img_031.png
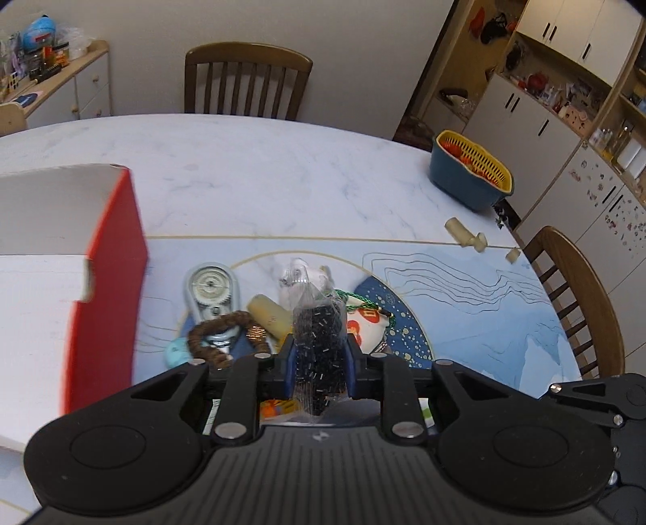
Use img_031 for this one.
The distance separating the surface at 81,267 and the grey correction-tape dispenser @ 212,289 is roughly 5.8 in.
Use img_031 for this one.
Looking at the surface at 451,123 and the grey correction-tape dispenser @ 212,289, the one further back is the surface at 451,123.
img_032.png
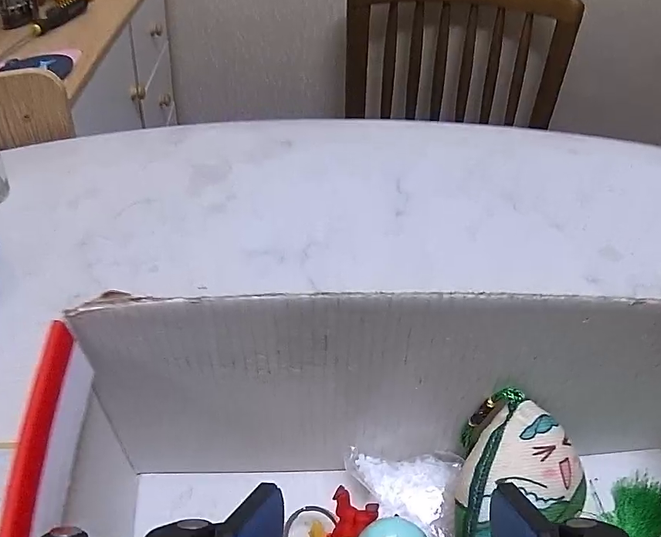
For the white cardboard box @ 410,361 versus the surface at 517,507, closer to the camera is the surface at 517,507.
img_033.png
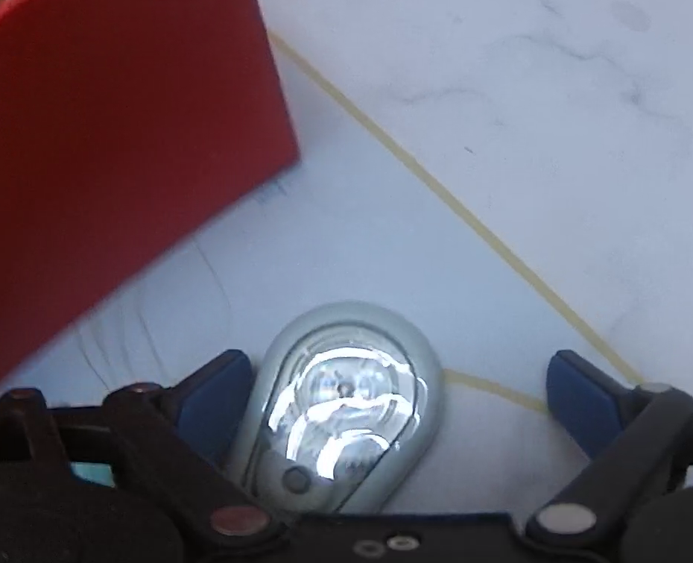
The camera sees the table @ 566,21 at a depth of 8.0 in.
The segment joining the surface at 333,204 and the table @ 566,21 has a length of 5.1 in.
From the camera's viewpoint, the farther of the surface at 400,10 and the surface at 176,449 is the surface at 400,10.
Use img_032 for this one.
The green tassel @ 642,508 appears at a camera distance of 9.2 in.
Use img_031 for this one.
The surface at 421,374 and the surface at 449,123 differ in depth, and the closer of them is the surface at 421,374.
